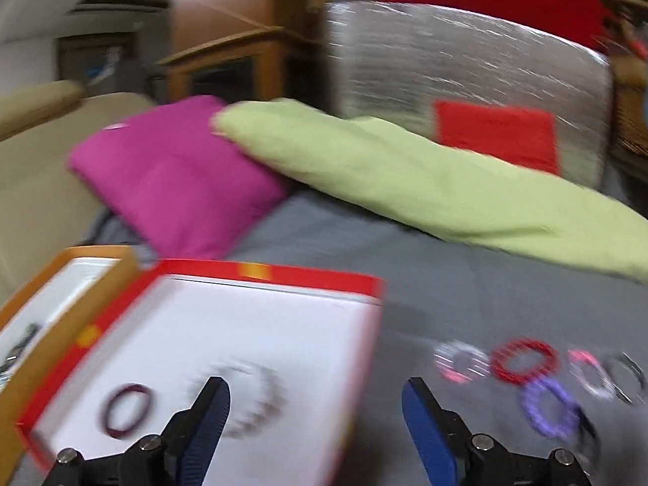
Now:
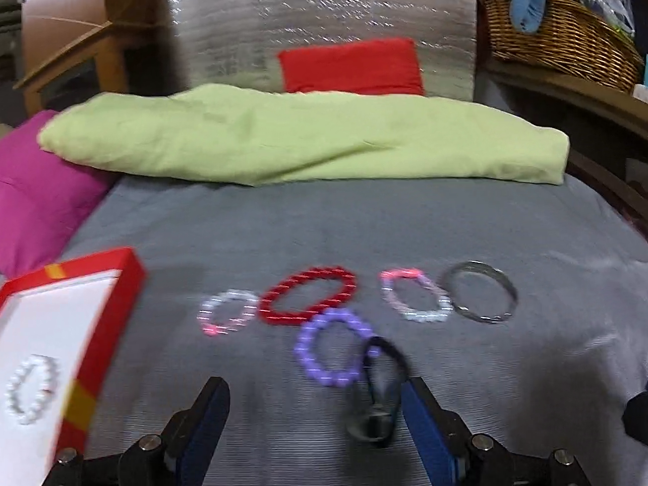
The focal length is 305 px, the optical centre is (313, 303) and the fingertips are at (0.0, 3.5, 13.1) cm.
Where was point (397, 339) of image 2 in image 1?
[585, 410]
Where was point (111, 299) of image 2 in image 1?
[374, 328]
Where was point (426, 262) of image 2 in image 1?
[593, 347]
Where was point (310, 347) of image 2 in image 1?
[538, 408]
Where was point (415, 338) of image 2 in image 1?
[595, 411]
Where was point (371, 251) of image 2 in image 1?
[558, 330]
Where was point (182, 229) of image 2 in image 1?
[389, 267]
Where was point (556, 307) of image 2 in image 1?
out of view
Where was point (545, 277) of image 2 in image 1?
out of view
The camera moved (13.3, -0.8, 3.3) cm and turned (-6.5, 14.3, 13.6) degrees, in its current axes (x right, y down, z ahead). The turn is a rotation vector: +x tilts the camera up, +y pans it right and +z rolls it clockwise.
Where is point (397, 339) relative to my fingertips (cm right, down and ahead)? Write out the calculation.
In image 1: (585, 410)
Lens distortion: too large to triangulate
Depth by eye ≈ 19.1 cm
Right of the camera ≈ 5.5 cm
Down from the camera ≈ 2.3 cm
Offset = (right, down, depth) - fingertips = (5.5, 2.3, 19.1) - (0.0, 3.5, 13.1) = (5.5, -1.2, 6.0) cm
Between the fingers? no
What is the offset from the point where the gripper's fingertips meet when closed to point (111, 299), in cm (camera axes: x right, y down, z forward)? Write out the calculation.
In image 1: (374, 328)
Lens distortion: too large to triangulate
Depth by eye ≈ 18.9 cm
Right of the camera ≈ -14.8 cm
Down from the camera ≈ -0.3 cm
Offset = (right, down, depth) - fingertips = (-14.8, -0.3, 18.9) - (0.0, 3.5, 13.1) = (-14.8, -3.8, 5.8) cm
Between the fingers? no
